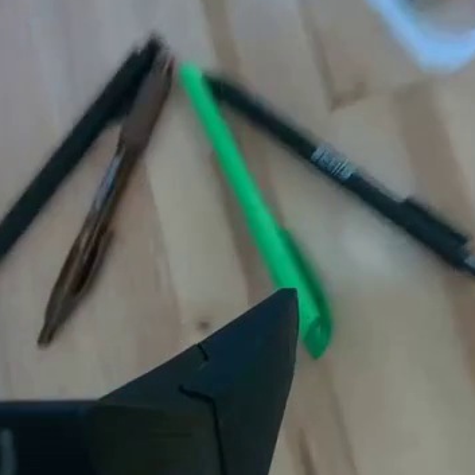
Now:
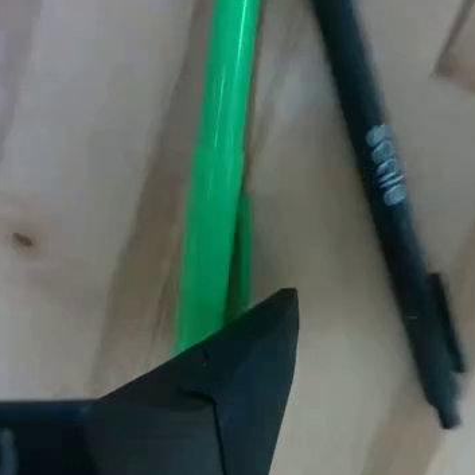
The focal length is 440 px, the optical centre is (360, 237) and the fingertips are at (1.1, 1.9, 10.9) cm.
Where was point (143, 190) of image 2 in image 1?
[239, 260]
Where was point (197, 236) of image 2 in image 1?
[273, 262]
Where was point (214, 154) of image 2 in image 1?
[256, 216]
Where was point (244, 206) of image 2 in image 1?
[291, 237]
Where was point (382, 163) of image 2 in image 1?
[329, 163]
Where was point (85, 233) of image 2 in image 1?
[227, 302]
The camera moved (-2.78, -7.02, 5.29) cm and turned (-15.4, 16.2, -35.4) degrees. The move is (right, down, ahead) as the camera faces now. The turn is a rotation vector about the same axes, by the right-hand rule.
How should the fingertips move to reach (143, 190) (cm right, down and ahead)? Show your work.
Match in image 1: (239, 260)
Lens distortion: small
Without the rotation = (239, 260) rotated by (15.4, -16.2, 35.4) degrees = (138, 11)
Shift in y = 11 − 190 = -179 px
Pixels from centre = 11 − 237 = -226 px
Depth = (focal length × move down − pixels from centre × move ahead) ÷ shift = (440 × (-7.02) − (-226) × 5.29) ÷ (-179) = (-3088.8 − (-1195.54)) ÷ (-179) = -1893.26 ÷ (-179) = 10.6 cm
Right of the camera = (x − centre x) × depth ÷ focal length = (143 − 360) × 10.6 ÷ 440 = -5.2 cm
Down from the camera = (y − centre y) × depth ÷ focal length = (190 − 237) × 10.6 ÷ 440 = -1.1 cm
From the fingertips = (right, down, depth) − fingertips = (-5.2, -1.1, 10.6) − (1.1, 1.9, 10.9) = (-6.3, -3.0, -0.3) cm
If I closed now, would that point be between the fingertips? no
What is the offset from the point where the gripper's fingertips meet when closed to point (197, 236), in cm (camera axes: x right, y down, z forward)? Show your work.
Match in image 1: (273, 262)
Lens distortion: small
Without the rotation = (273, 262) rotated by (15.4, -16.2, 35.4) degrees = (174, 40)
Shift in y = 40 − 236 = -196 px
Pixels from centre = 40 − 237 = -197 px
Depth = (focal length × move down − pixels from centre × move ahead) ÷ shift = (440 × (-7.02) − (-197) × 5.29) ÷ (-196) = (-3088.8 − (-1042.13)) ÷ (-196) = -2046.67 ÷ (-196) = 10.4 cm
Right of the camera = (x − centre x) × depth ÷ focal length = (197 − 360) × 10.4 ÷ 440 = -3.9 cm
Down from the camera = (y − centre y) × depth ÷ focal length = (236 − 237) × 10.4 ÷ 440 = 0.0 cm
From the fingertips = (right, down, depth) − fingertips = (-3.9, 0.0, 10.4) − (1.1, 1.9, 10.9) = (-5.0, -1.9, -0.5) cm
If I closed now, would that point be between the fingertips? no
